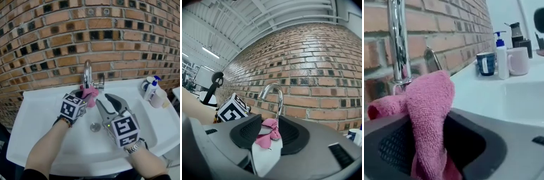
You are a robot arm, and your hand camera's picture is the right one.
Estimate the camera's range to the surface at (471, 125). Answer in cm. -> 9
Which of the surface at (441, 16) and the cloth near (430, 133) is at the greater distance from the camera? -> surface at (441, 16)
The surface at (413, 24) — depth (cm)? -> 20
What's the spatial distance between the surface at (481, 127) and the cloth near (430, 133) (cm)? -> 4
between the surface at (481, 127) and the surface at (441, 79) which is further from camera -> surface at (441, 79)
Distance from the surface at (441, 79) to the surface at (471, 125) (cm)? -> 5
